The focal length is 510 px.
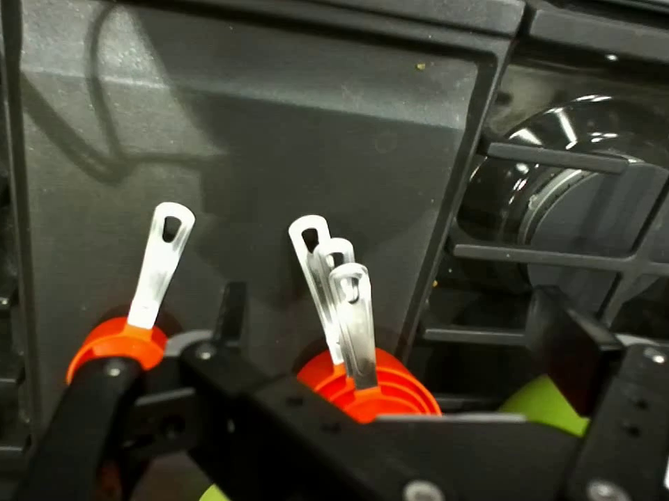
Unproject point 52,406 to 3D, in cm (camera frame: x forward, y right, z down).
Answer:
(30.5, -17.5, 9.7)

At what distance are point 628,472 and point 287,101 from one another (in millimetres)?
211

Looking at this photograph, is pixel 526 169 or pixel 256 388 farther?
pixel 526 169

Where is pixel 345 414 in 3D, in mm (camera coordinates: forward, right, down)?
(88, 2, 28)

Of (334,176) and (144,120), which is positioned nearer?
(144,120)

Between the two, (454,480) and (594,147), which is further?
(594,147)

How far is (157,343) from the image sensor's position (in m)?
0.265

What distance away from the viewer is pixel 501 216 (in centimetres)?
36.3

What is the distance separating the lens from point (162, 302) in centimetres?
28.5

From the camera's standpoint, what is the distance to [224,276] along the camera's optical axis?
0.285 metres

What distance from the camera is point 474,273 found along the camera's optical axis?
0.394 metres

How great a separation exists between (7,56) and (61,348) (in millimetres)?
161

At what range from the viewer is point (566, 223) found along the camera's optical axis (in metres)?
0.342

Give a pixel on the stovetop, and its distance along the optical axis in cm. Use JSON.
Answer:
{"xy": [331, 167], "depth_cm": 26.7}

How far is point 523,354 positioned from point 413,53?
29.7 cm

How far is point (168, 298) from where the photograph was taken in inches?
11.24

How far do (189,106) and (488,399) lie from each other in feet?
0.894

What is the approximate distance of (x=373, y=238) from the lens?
291mm
